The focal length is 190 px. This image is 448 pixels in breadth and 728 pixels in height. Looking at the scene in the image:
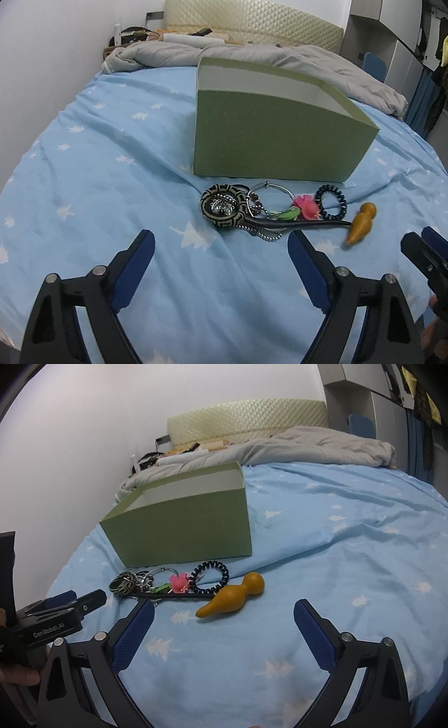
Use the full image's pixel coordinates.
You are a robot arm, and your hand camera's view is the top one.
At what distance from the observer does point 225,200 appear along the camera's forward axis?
0.625ft

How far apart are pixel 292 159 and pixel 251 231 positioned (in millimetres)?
101

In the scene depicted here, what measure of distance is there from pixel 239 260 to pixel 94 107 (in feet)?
1.406

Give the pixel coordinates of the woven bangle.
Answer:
(222,207)

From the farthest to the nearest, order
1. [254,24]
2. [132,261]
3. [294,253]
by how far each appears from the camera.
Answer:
[254,24], [294,253], [132,261]

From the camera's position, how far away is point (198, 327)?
113 millimetres

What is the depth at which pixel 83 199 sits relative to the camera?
0.585 feet

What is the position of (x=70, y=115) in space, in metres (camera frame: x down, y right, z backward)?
(-0.152, -0.354, -0.310)

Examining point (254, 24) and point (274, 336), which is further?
point (254, 24)

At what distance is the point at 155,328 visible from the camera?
0.108 metres

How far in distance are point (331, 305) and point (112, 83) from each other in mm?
640

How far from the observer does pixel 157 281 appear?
0.441 feet

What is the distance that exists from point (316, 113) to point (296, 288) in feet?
0.580

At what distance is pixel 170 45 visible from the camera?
580 millimetres

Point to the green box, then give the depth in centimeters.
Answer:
(272, 141), 19.9 centimeters

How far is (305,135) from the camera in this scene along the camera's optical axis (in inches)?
7.67

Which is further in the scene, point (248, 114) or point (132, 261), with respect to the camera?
point (248, 114)

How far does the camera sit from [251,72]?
0.289 meters

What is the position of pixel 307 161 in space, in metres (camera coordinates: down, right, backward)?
(-0.026, 0.105, -0.222)
